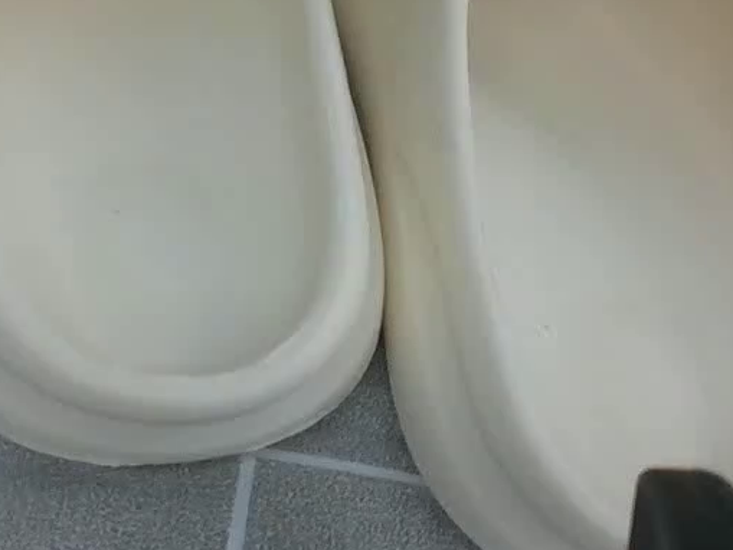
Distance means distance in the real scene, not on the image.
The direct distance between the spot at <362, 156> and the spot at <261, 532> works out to 0.08m.
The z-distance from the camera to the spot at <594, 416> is 0.25m.
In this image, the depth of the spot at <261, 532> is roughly 0.24m.
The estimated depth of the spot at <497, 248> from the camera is 0.27m.
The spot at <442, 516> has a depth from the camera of 0.25m.
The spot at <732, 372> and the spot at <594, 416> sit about 0.03m from each other.
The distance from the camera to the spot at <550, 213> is 0.28m.
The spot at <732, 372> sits 0.26m from the camera.
